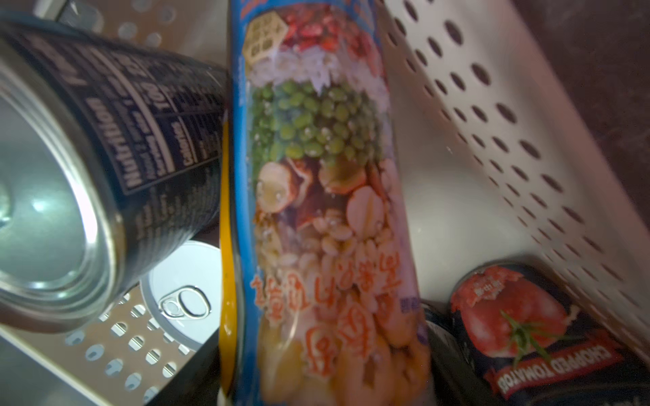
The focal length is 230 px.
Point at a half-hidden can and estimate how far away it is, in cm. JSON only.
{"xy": [111, 112], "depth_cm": 5.9}
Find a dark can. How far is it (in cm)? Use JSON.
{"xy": [547, 357], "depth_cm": 10.3}
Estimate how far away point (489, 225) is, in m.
0.151
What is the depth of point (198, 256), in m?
0.120
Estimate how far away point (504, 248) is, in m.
0.154
